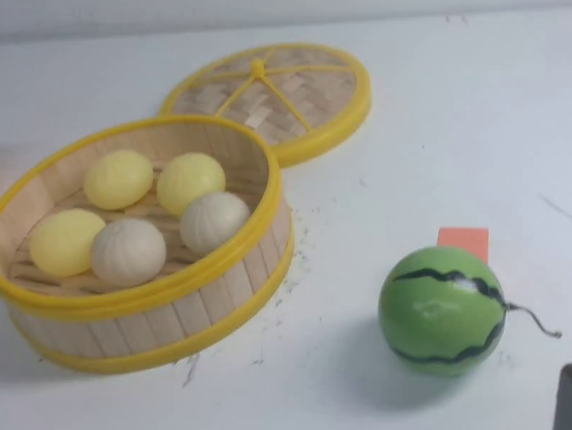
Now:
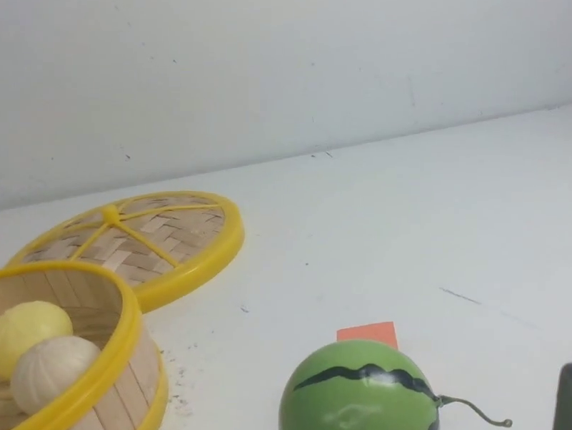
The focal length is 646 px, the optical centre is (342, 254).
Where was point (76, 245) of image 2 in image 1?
[226, 94]
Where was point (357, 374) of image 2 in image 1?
[444, 277]
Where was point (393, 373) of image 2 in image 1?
[473, 280]
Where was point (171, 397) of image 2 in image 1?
[296, 252]
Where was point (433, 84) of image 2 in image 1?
out of view
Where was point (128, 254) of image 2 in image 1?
[270, 111]
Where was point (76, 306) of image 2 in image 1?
[226, 157]
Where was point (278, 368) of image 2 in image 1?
[384, 244]
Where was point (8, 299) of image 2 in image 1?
[172, 142]
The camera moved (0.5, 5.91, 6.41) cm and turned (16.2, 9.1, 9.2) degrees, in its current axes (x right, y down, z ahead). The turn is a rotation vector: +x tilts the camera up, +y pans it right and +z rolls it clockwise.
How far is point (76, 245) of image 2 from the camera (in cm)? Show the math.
Same point in image 1: (226, 94)
Lens distortion: small
With the camera's turn undone = (226, 94) rotated by (-16.2, -9.1, -9.2) degrees = (110, 306)
Disparity in y = 306 - 245 = 61 px
Pixels from centre = 306 - 254 = 52 px
Depth = (focal length × move down - pixels from centre × move ahead) / disparity = (646 × 5.91 - 52 × 6.41) / 61 = (3817.86 - 333.32) / 61 = 3484.54 / 61 = 57.1 cm
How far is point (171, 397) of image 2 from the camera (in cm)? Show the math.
Same point in image 1: (296, 252)
Lens distortion: small
With the camera's turn undone = (296, 252) rotated by (-16.2, -9.1, -9.2) degrees = (202, 458)
Disparity in y = 458 - 397 = 61 px
Pixels from centre = 458 - 254 = 204 px
Depth = (focal length × move down - pixels from centre × move ahead) / disparity = (646 × 5.91 - 204 × 6.41) / 61 = (3817.86 - 1307.64) / 61 = 2510.22 / 61 = 41.2 cm
